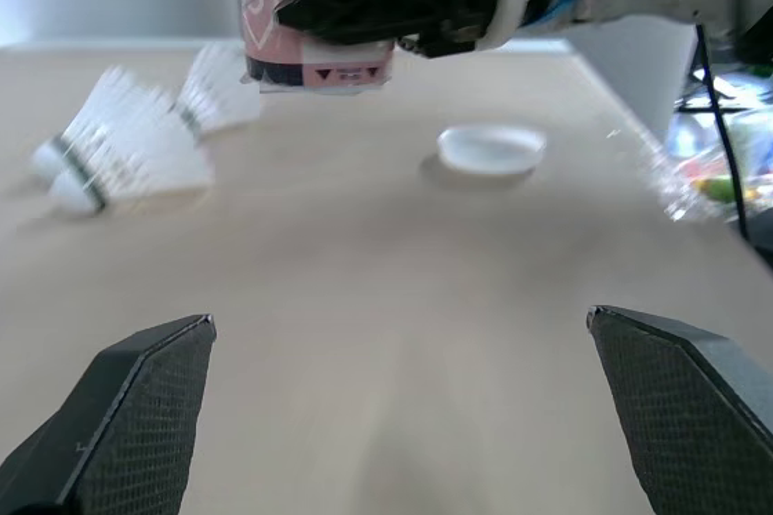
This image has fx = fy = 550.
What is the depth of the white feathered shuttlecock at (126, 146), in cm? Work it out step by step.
Real size ≈ 8.0 cm
Endpoints: (52, 190), (178, 116)
Size in pixels = √((178 − 52)² + (190 − 116)²) = 146 px
Depth = focal length × real size / size in pixels = 550 × 8.0 / 146 = 30.1 cm
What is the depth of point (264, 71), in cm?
25.1
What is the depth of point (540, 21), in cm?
28.2
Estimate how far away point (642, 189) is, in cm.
32.1
